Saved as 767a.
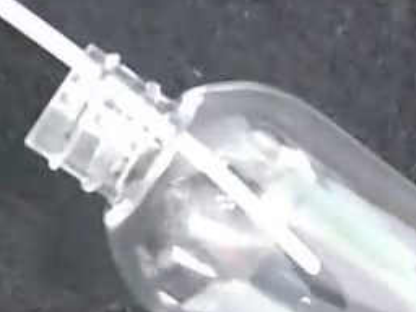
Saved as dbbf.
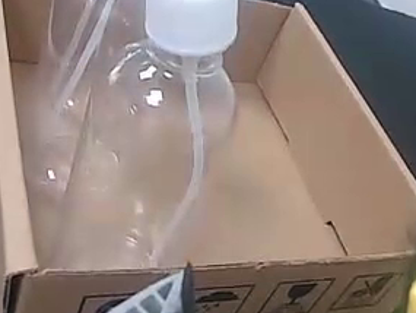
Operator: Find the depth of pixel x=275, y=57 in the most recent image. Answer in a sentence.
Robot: It's 14 inches away.
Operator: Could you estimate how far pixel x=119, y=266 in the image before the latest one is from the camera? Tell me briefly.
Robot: About 5 inches.
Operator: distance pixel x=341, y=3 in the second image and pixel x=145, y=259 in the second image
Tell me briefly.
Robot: Around 12 inches.
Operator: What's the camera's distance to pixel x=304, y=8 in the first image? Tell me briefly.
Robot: Estimated at 5 inches.
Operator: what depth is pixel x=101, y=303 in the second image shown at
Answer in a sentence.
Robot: It's roughly 8 inches from the lens.
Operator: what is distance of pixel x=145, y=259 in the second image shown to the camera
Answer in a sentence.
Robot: The depth is 10 inches.
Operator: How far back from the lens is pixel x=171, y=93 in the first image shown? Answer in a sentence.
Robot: Its depth is about 5 inches.
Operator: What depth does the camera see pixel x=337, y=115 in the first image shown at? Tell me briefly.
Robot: Around 6 inches.
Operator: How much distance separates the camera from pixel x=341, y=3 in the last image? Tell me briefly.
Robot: 19 inches or so.
